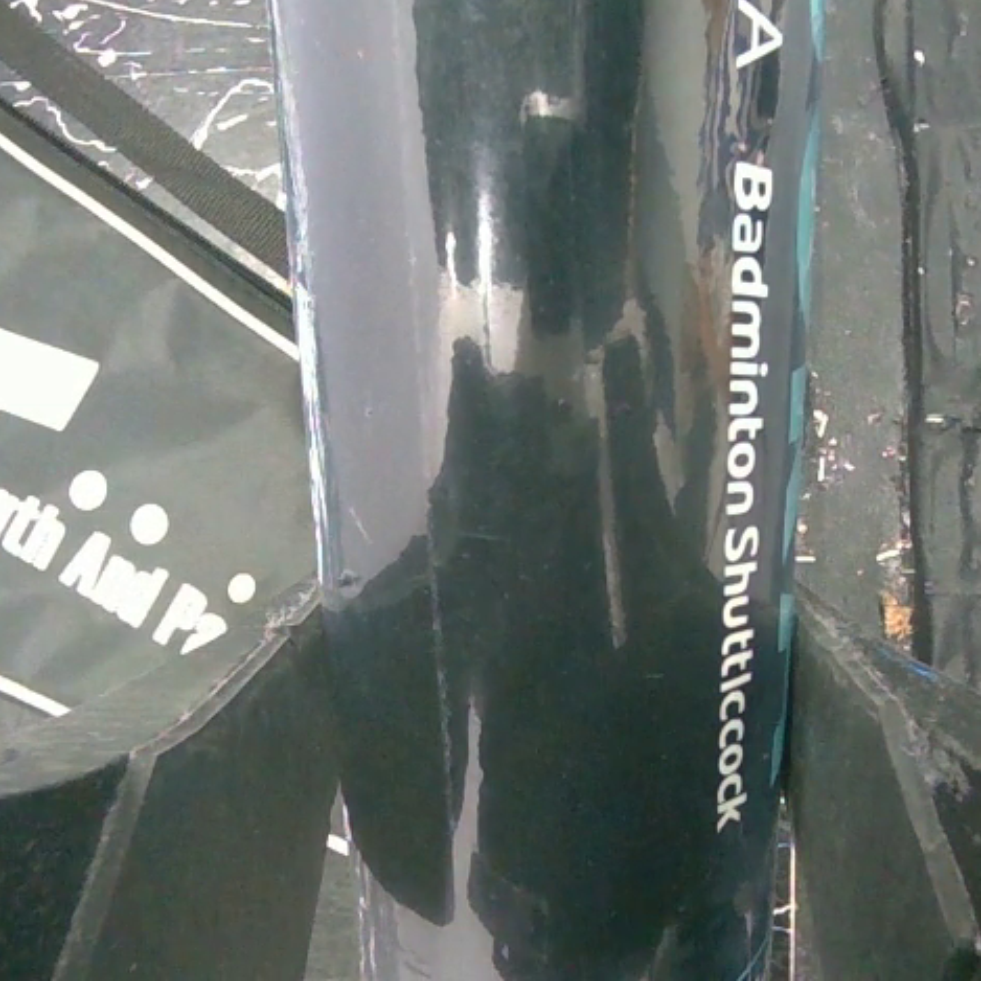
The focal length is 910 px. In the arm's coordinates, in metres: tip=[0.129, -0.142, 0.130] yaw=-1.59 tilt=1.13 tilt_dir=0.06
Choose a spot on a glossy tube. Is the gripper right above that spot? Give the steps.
Glossy tube: pixel (551, 124)
Going straight down, the gripper lands at: (561, 595)
Offset right in the image ≈ 0.011 m
Offset up in the image ≈ 0.035 m
Image right, in the arm's axes = (cos(yaw), sin(yaw)) = (cos(-1.59), sin(-1.59)) = (-0.019, -1.000)
Image up, in the arm's axes = (-sin(yaw), cos(yaw)) = (1.000, -0.019)
Move = offset right × image right + offset up × image up = 0.011 × (-0.019, -1.000) + 0.035 × (1.000, -0.019) = (0.035, -0.012) m
Goal = tip + move = (0.129, -0.142) + (0.035, -0.012) = (0.164, -0.154) m
Distance to move = √(0.035² + (-0.012)²) = 0.037 m
Lined up (within 0.02 m)? 0.037 ≥ 0.02, so no
